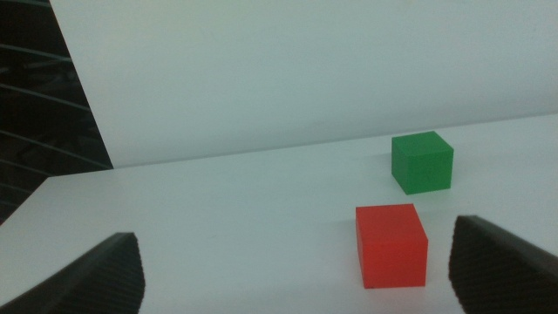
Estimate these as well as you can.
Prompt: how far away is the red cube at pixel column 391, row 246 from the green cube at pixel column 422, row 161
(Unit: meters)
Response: 0.151 m.

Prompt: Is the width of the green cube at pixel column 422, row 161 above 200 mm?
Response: No.

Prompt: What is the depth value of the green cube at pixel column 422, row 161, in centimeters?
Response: 42.3 cm.

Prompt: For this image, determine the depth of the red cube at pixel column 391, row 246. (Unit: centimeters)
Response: 30.4 cm.

